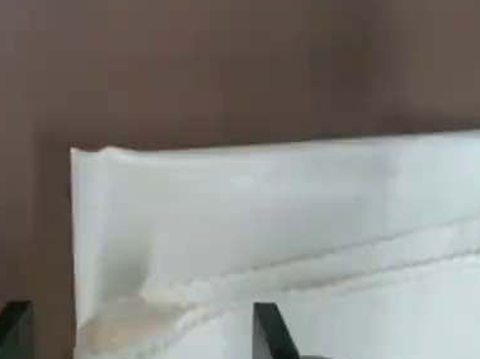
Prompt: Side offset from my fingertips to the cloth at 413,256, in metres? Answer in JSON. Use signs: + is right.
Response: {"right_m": 0.114}

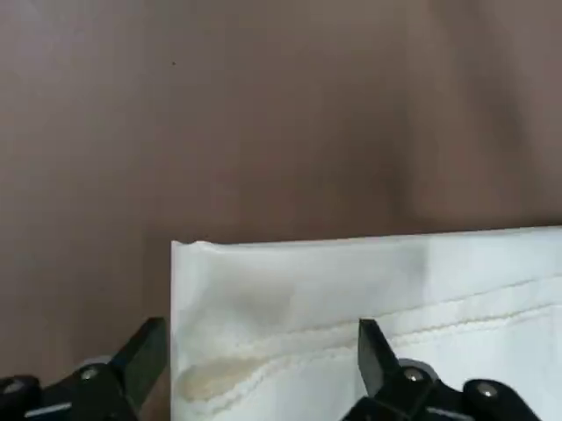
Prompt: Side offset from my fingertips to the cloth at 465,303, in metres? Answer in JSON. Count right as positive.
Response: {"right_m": 0.123}

